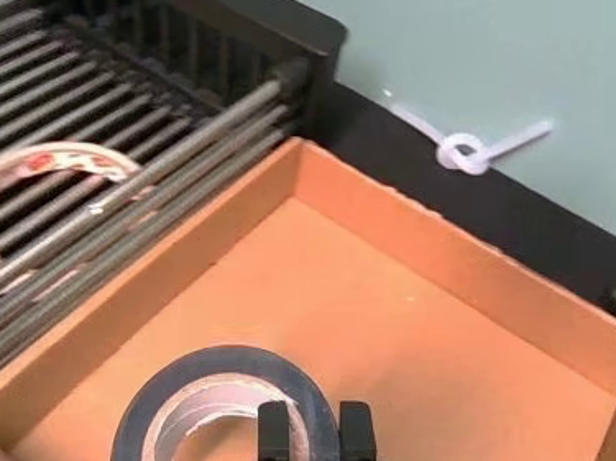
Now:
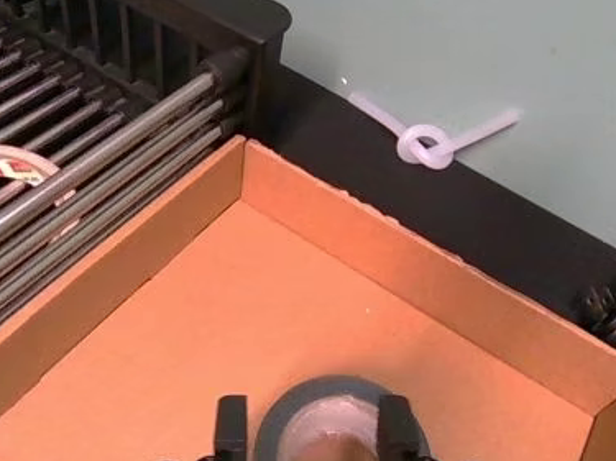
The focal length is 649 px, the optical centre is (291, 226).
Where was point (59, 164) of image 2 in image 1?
[137, 161]
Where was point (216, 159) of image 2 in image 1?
[275, 159]
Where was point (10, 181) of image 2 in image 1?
[91, 175]
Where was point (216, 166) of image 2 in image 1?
[275, 164]
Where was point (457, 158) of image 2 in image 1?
[492, 165]
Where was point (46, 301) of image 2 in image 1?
[133, 275]
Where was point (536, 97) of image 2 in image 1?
[568, 108]
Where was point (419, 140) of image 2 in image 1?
[458, 147]
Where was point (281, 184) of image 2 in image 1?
[334, 182]
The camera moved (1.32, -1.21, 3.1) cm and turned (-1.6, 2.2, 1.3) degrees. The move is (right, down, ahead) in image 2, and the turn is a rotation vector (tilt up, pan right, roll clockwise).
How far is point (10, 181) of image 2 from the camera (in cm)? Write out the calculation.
In image 1: (91, 175)
Lens distortion: small
Corrected for the turn = (91, 175) rotated by (1.6, -2.2, -1.3) degrees = (61, 161)
Shift in x = 61 − 10 = 51 px
Pixels from centre = 61 − 291 = -230 px
Depth = (focal length × move right − pixels from centre × move ahead) ÷ shift = (649 × 1.32 − (-230) × 3.1) ÷ 51 = (856.68 − (-713)) ÷ 51 = 1569.68 ÷ 51 = 30.8 cm
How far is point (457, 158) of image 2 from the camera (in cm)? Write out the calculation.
In image 1: (492, 165)
Lens distortion: small
Corrected for the turn = (492, 165) rotated by (1.6, -2.2, -1.3) degrees = (464, 143)
Shift in y = 143 − 158 = -15 px
Pixels from centre = 143 − 226 = -83 px
Depth = (focal length × move down − pixels from centre × move ahead) ÷ shift = (649 × (-1.21) − (-83) × 3.1) ÷ (-15) = (-785.29 − (-257.3)) ÷ (-15) = -527.99 ÷ (-15) = 35.2 cm
